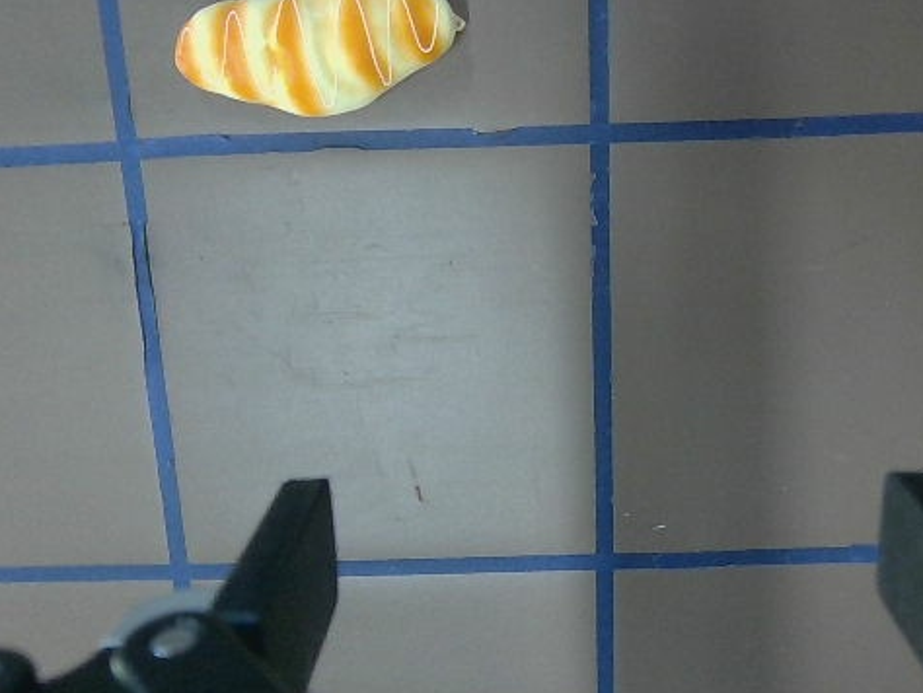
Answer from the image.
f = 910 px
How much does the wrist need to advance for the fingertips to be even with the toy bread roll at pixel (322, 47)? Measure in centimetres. 27.8 cm
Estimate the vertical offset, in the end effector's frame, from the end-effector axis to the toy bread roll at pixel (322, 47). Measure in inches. Up: 3.4 in
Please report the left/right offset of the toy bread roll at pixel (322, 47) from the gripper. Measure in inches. Left: 4.7 in
